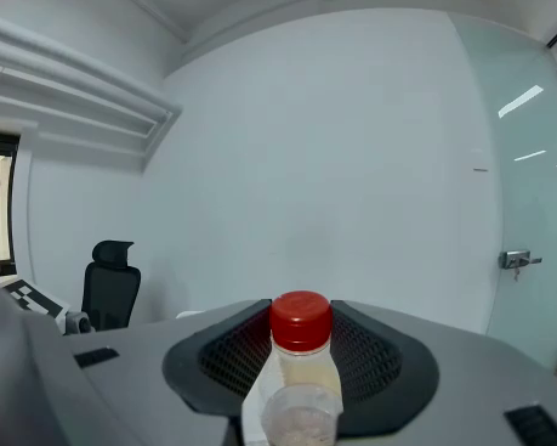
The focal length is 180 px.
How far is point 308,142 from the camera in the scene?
2.760 feet

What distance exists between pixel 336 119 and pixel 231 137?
60.9cm

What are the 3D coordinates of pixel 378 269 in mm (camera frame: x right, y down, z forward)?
(450, 220, 760)

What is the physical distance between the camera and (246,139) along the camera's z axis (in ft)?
3.193

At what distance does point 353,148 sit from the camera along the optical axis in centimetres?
76.1

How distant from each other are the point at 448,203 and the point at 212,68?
1684 millimetres

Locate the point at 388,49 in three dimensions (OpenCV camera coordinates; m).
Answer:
(0.559, -0.925, 0.623)

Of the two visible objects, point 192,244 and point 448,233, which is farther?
point 192,244

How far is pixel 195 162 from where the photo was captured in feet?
3.709

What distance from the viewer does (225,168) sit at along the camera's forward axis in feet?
3.414

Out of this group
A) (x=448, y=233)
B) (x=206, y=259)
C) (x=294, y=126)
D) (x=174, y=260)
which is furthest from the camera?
(x=174, y=260)

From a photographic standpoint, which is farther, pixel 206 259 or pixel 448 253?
pixel 206 259

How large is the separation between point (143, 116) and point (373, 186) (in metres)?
1.718

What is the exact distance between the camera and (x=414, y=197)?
2.206 ft

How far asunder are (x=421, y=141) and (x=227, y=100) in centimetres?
112.9

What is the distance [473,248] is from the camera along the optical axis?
569 mm

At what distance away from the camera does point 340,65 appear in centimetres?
73.8

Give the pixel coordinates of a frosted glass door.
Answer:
(511, 171)
